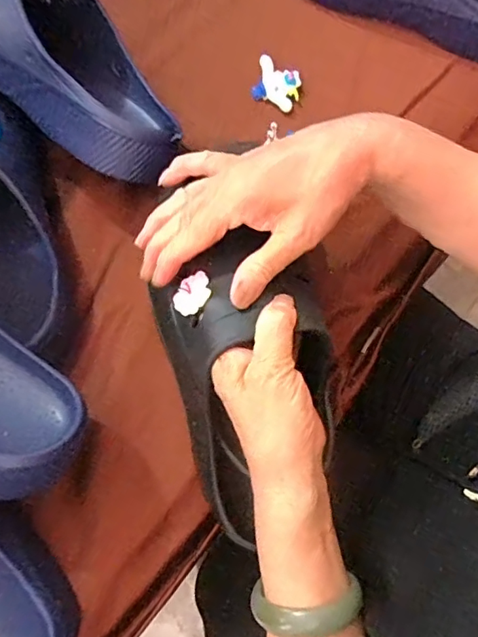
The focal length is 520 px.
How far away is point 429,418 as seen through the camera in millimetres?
416

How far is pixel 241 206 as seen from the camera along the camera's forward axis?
305 millimetres

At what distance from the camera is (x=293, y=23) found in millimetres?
494

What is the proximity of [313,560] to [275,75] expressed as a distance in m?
0.394

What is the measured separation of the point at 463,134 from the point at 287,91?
16.0 centimetres

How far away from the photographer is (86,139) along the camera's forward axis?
382mm

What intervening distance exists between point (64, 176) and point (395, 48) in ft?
1.036

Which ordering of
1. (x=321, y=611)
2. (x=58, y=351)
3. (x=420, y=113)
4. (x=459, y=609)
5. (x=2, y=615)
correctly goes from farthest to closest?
1. (x=420, y=113)
2. (x=58, y=351)
3. (x=2, y=615)
4. (x=321, y=611)
5. (x=459, y=609)

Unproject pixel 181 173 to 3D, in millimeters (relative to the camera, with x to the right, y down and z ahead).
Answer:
(-38, -94, 355)

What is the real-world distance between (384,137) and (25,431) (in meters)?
0.276

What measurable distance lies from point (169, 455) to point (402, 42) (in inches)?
16.48

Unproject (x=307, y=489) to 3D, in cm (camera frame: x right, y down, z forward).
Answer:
(3.8, 9.6, 27.8)

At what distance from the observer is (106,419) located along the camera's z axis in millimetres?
389

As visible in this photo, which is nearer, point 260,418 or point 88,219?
point 260,418

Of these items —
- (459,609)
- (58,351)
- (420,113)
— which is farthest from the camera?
(420,113)

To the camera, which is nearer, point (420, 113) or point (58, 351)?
point (58, 351)

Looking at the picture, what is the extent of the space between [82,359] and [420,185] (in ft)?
0.883

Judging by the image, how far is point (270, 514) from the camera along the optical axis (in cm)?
28.1

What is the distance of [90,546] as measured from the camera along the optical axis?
0.367 m

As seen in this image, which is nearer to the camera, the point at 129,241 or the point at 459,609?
the point at 459,609

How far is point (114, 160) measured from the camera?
0.385 metres

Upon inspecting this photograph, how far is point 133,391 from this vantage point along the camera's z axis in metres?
0.391

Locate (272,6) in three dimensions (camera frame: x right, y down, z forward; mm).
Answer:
(31, -282, 500)
